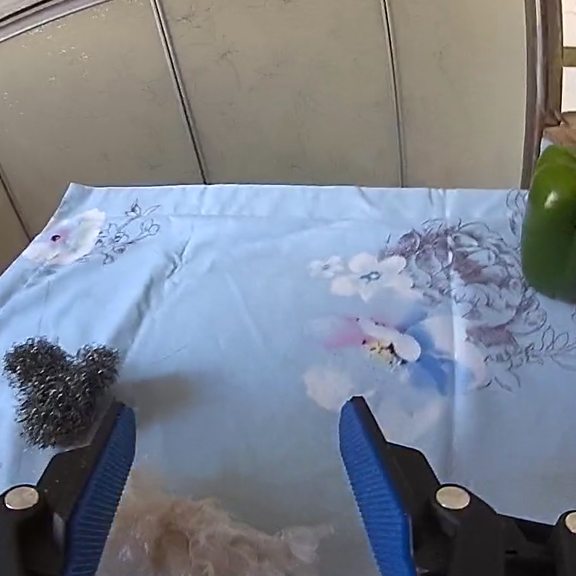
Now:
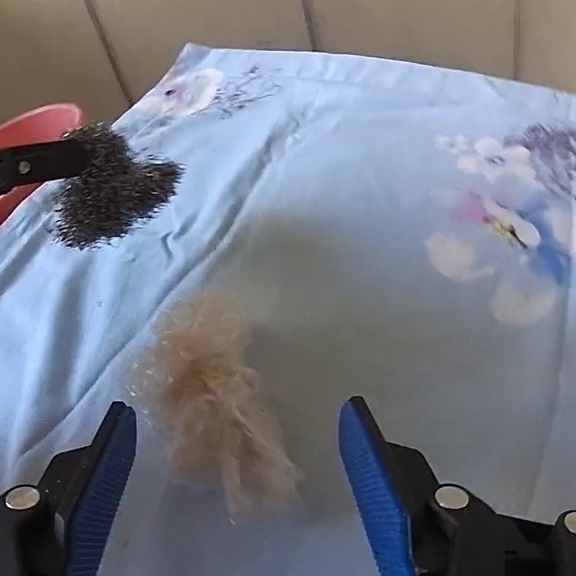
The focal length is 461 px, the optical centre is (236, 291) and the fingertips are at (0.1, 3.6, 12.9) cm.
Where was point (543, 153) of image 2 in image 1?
[419, 258]
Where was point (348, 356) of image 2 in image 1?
[237, 506]
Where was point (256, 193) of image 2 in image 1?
[136, 346]
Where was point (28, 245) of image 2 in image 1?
out of view
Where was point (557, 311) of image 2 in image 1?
[443, 422]
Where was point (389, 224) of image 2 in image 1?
[265, 365]
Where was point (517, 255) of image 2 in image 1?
[397, 373]
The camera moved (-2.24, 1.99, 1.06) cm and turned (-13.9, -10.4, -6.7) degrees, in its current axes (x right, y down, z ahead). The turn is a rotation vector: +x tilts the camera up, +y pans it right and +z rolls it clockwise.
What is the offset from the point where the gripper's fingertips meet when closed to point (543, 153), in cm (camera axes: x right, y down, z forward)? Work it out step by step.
In image 1: (419, 258)
Lens distortion: too large to triangulate
Depth ≈ 24.1 cm
Right of the camera ≈ 20.0 cm
Down from the camera ≈ -9.0 cm
Offset = (right, down, depth) − fingertips = (20.0, -9.0, 24.1) − (0.1, 3.6, 12.9) = (19.9, -12.6, 11.2) cm
Would closing now pinch that exact spot? no
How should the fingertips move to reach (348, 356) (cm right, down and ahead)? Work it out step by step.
In image 1: (237, 506)
Lens distortion: too large to triangulate
Depth ≈ 19.7 cm
Right of the camera ≈ 4.9 cm
Down from the camera ≈ 2.9 cm
Offset = (right, down, depth) − fingertips = (4.9, 2.9, 19.7) − (0.1, 3.6, 12.9) = (4.8, -0.7, 6.8) cm
Would closing now pinch that exact spot? no
